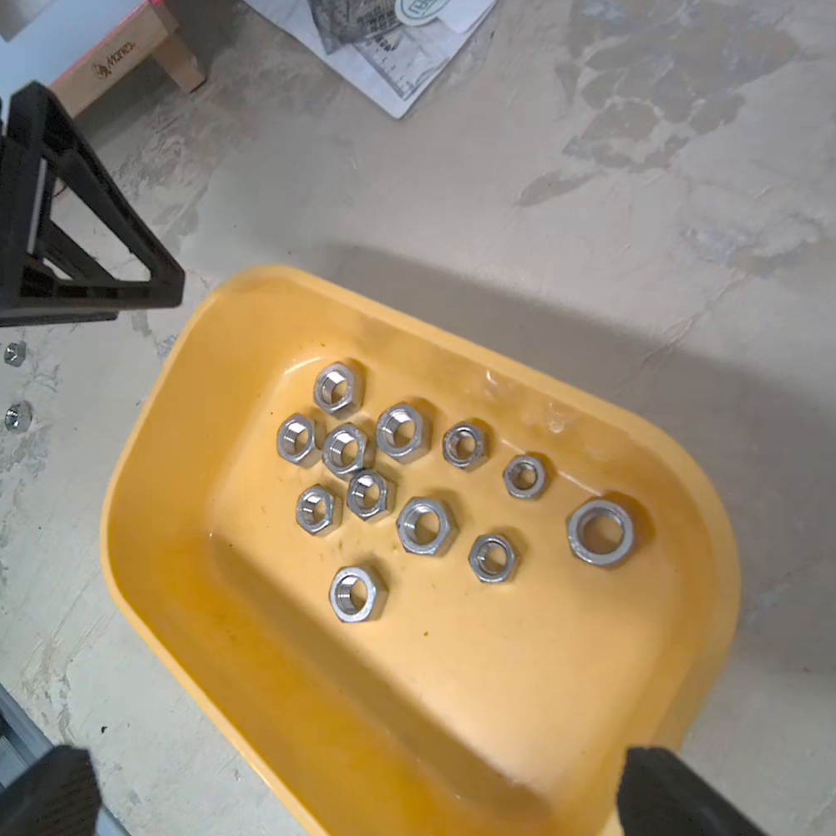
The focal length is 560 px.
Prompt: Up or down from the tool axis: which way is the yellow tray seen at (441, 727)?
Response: down

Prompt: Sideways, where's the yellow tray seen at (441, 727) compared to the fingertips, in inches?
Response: right by 1.4 inches

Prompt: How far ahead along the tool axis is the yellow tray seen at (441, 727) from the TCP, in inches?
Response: ~4.2 inches

